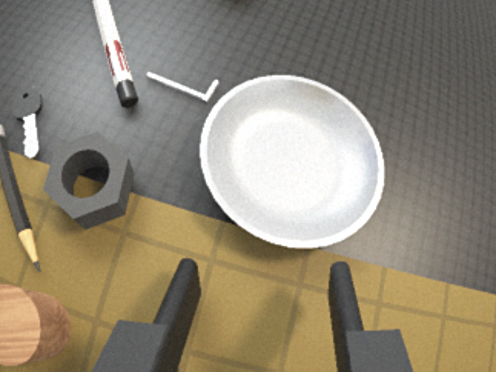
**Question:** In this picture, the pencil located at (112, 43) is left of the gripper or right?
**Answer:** left

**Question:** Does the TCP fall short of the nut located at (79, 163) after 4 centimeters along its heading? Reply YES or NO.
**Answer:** NO

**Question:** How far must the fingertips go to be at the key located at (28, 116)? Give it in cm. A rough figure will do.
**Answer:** approx. 16 centimeters

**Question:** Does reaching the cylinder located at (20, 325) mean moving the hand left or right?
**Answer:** left

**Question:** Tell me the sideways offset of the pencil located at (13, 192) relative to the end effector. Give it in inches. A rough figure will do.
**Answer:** left: 5 inches

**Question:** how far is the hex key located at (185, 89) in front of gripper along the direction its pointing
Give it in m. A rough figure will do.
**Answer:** approx. 0.08 meters

